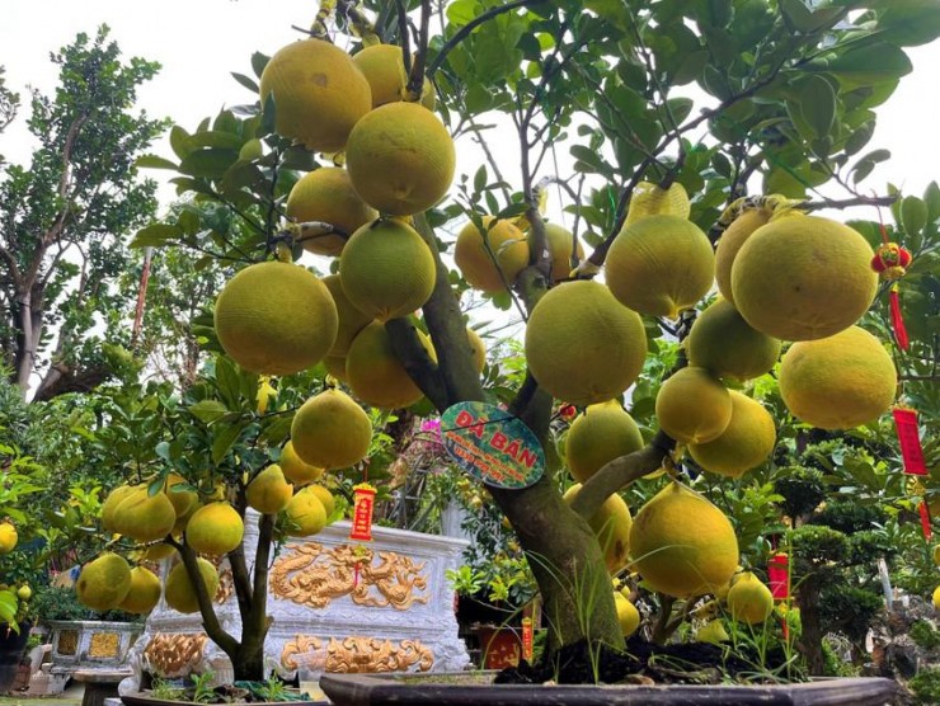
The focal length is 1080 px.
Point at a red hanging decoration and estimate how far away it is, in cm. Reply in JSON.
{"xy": [893, 272], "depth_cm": 145.2}
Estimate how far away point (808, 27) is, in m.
1.29
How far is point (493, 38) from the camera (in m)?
1.66
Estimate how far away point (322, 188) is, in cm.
156.6
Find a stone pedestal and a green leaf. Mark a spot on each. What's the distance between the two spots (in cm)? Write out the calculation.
Stone pedestal: at (327, 610), depth ≈ 406.6 cm
Green leaf: at (818, 104), depth ≈ 129.2 cm
Gap in the image plane ≈ 158.2 cm
Depth gap = 406.6 - 129.2 = 277.4 cm
Straight-line distance = sqrt(gap in the image plane^2 + depth gap^2) = sqrt(158.2^2 + 277.4^2) = 319.3 cm
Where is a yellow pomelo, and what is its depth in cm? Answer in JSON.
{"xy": [803, 278], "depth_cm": 125.2}
